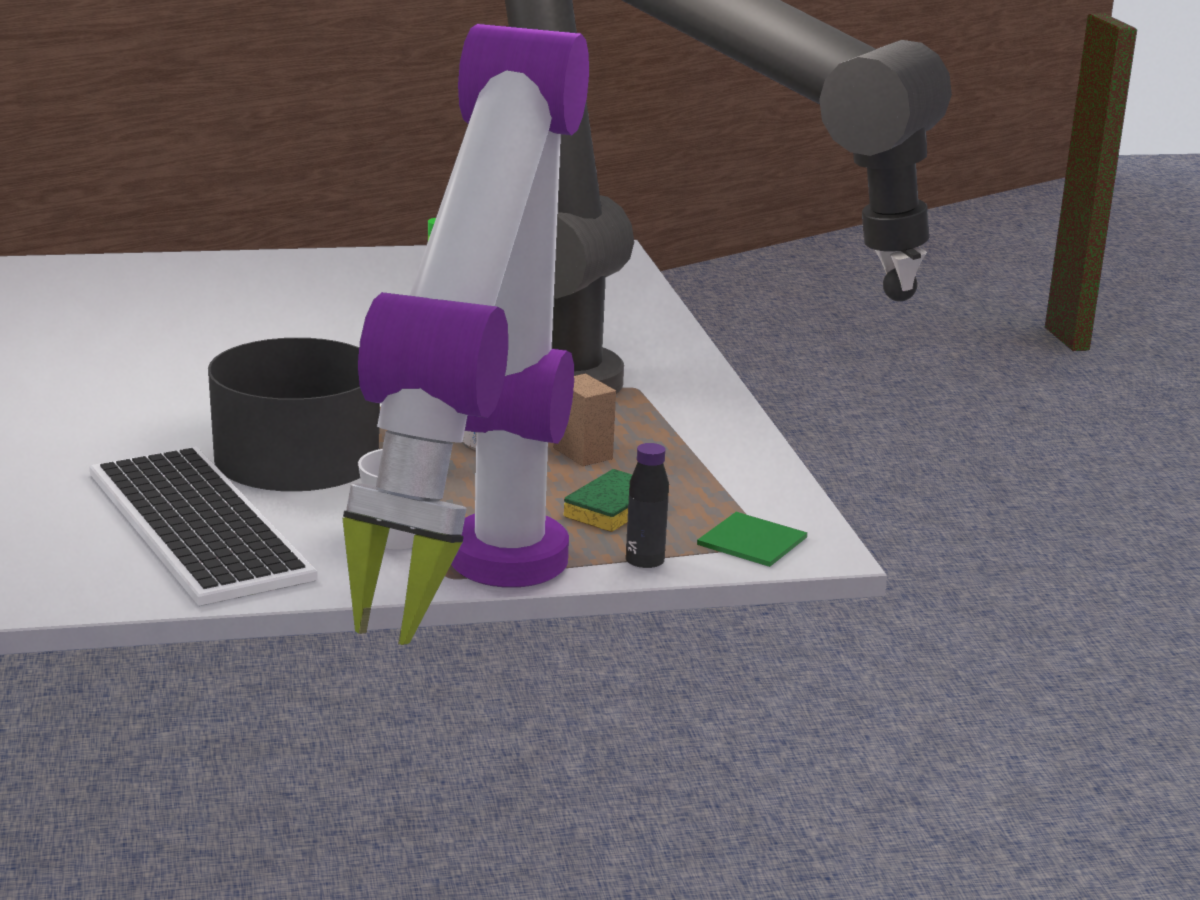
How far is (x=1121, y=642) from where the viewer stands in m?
3.920

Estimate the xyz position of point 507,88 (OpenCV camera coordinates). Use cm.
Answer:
(-8.7, -34.1, 188.7)

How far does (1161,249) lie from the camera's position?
20.737ft

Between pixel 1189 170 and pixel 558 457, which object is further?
pixel 1189 170

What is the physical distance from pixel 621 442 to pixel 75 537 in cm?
67.1

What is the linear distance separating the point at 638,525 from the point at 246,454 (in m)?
0.476

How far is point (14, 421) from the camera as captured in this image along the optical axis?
8.013 ft

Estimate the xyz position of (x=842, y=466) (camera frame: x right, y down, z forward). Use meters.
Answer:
(0.564, 0.038, 4.651)

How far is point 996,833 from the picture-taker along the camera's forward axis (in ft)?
10.814

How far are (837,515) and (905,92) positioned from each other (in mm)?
484

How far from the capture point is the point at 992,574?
416.9 centimetres

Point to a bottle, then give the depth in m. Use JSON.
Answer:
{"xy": [647, 508], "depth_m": 2.119}

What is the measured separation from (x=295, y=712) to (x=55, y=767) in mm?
426

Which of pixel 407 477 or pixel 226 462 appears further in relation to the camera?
pixel 226 462

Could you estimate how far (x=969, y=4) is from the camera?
21.048 ft

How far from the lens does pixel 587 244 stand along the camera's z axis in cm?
247.9

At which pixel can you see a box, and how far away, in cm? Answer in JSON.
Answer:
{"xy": [589, 423], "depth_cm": 236.7}

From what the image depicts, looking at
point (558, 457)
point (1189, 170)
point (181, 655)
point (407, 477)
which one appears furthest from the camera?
point (1189, 170)

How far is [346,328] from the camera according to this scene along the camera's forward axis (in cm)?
278.9
